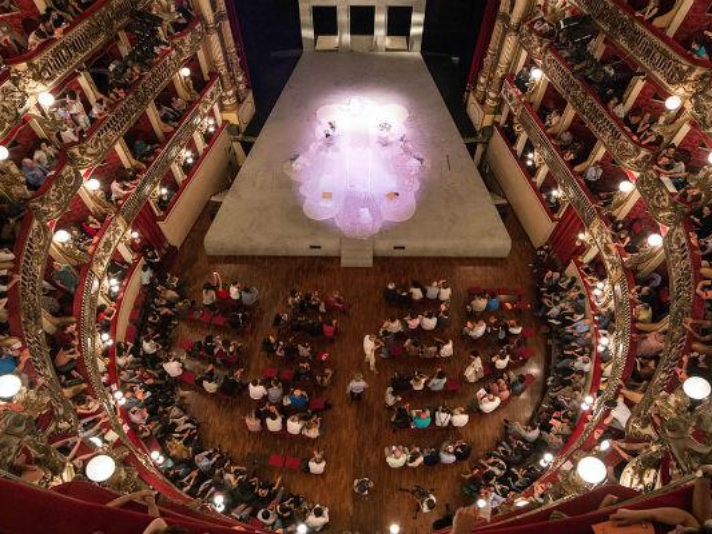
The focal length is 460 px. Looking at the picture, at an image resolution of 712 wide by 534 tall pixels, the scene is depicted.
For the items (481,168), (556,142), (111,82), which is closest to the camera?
(111,82)

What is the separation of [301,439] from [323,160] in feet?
30.4

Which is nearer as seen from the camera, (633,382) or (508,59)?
(633,382)

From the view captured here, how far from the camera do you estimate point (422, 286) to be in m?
14.3

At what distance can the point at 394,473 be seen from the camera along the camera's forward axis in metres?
10.9

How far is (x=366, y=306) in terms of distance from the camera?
13978mm

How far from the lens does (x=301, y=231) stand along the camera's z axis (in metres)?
14.7

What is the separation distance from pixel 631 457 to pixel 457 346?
20.5ft

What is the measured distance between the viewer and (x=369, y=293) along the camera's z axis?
14306 mm

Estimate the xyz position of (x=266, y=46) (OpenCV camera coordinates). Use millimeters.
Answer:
(-3749, -9254, 19142)

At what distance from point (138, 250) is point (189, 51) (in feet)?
20.7

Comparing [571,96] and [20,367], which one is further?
[571,96]

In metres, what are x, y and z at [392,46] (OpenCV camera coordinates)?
(1.63, -9.99, 20.70)

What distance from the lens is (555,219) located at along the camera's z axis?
1444 centimetres

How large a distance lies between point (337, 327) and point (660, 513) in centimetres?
1037

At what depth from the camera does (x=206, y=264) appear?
14877 millimetres

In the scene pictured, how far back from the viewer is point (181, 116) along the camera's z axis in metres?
14.5

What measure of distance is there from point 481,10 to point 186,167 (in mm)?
12952

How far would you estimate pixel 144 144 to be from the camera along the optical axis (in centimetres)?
1319

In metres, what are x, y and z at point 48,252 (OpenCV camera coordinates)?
(-6.85, -0.31, 10.17)

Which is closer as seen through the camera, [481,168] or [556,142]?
[556,142]

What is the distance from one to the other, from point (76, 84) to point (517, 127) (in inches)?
522

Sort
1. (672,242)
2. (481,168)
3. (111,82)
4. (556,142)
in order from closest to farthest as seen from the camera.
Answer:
1. (672,242)
2. (111,82)
3. (556,142)
4. (481,168)
